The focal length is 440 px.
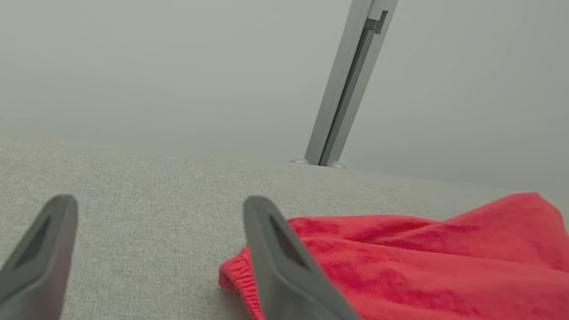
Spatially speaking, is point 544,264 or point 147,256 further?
point 544,264

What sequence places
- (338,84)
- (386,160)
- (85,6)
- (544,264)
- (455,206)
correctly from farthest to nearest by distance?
(386,160) → (338,84) → (85,6) → (455,206) → (544,264)

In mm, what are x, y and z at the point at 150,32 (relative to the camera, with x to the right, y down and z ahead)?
(-209, -205, 674)

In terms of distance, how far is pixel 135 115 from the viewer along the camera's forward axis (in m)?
0.729

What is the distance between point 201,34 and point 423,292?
1.789ft

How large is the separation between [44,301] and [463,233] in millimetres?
309

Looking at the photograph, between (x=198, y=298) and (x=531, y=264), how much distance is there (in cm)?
22.6

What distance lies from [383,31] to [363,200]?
0.407m

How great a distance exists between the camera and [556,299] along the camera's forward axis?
0.288 meters

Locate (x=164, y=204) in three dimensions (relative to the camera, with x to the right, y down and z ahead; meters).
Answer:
(-0.097, 0.036, 0.349)

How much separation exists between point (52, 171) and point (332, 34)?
0.515 meters

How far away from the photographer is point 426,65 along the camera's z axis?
0.796 meters

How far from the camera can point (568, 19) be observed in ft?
2.637

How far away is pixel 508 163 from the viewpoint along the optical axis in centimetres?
91.3

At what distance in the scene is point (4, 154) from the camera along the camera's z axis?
0.366m

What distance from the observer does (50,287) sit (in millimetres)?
73

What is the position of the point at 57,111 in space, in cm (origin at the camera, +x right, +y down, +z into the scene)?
(-38.9, -8.9, 69.9)

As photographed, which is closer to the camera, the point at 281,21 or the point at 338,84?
the point at 281,21

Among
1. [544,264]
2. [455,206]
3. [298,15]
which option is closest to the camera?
[544,264]

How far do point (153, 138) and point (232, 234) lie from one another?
1.536 ft

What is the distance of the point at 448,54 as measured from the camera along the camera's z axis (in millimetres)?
792

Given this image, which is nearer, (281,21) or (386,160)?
(281,21)

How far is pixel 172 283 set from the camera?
0.877ft
